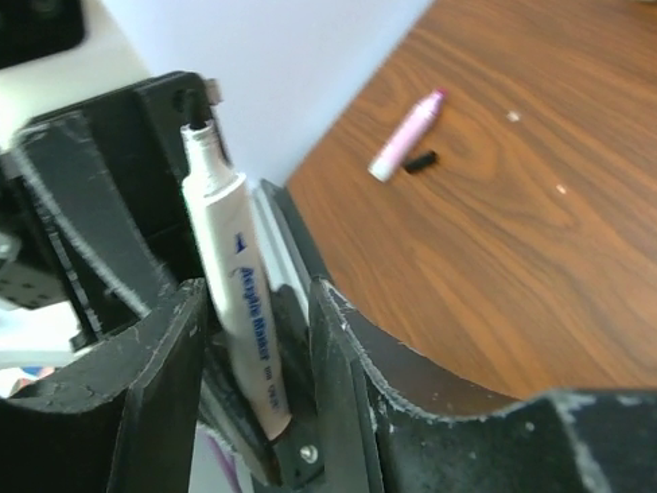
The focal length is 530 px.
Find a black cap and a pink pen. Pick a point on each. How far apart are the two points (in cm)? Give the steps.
Black cap: at (420, 162), depth ≈ 48.4 cm
Pink pen: at (405, 136), depth ≈ 50.5 cm
Gap in the image plane ≈ 2.8 cm
Depth gap = 50.5 - 48.4 = 2.1 cm
Total distance = √(gap in the image plane² + depth gap²) = √(2.8² + 2.1²) = 3.5 cm
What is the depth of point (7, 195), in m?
0.254
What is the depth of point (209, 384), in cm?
14.2
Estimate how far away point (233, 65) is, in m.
0.621
